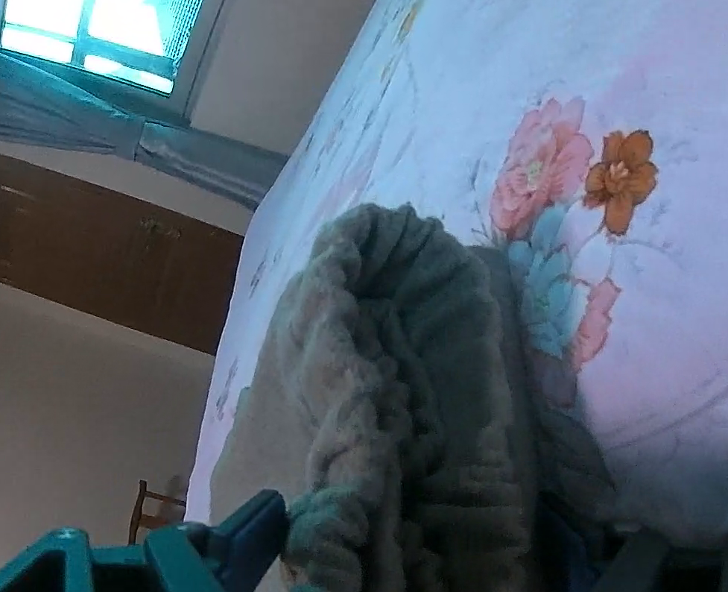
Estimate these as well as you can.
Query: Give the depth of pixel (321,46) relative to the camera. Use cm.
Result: 158.8 centimetres.
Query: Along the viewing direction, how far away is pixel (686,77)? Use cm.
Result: 12.8 centimetres.
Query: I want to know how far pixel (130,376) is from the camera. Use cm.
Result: 253.0 centimetres.
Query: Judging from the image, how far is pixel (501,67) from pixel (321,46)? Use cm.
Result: 149.6 centimetres.
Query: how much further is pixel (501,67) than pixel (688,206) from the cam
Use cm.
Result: 14.3 centimetres.
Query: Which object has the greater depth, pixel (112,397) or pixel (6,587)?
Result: Pixel (112,397).
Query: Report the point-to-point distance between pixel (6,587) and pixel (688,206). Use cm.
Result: 15.8 centimetres.
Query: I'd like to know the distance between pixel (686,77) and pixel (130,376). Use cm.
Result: 273.5 centimetres.
